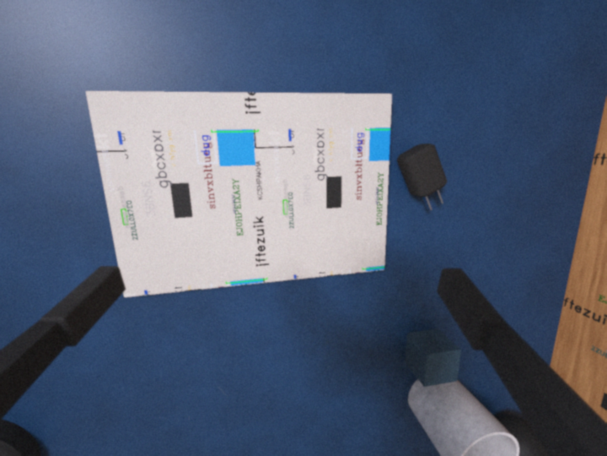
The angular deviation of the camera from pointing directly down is 18 deg.
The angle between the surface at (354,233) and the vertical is 90 deg.
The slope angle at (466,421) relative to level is 89 deg.
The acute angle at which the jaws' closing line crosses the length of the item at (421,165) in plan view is 62 deg.
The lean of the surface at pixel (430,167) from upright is 90 deg.
